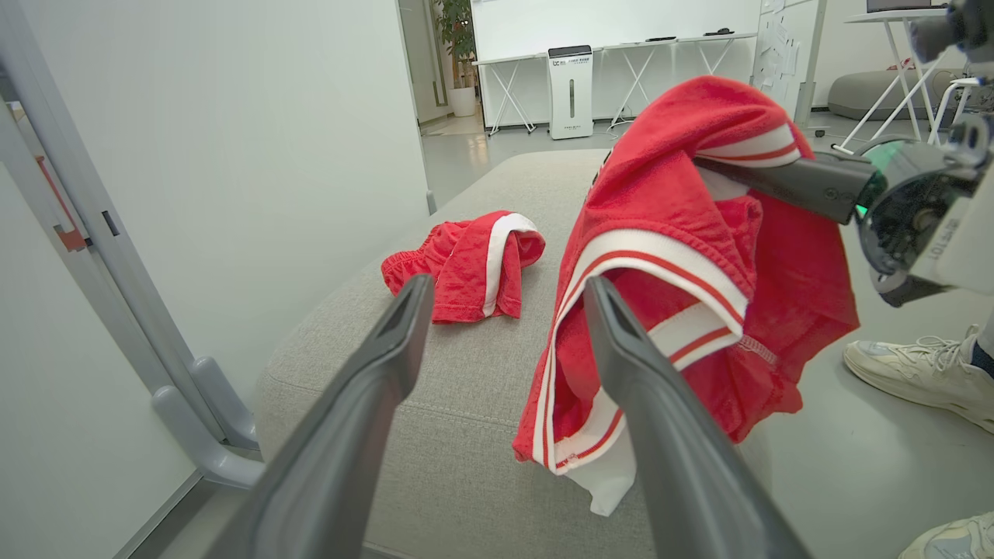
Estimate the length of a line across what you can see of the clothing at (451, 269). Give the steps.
Actual size ≈ 18.0 cm
Edges: (383, 275), (534, 262)
Size in pixels = √((534 - 383)² + (275 - 262)²) = 152 px
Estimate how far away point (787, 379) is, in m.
0.213
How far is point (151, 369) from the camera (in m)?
0.539
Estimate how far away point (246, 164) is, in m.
0.685
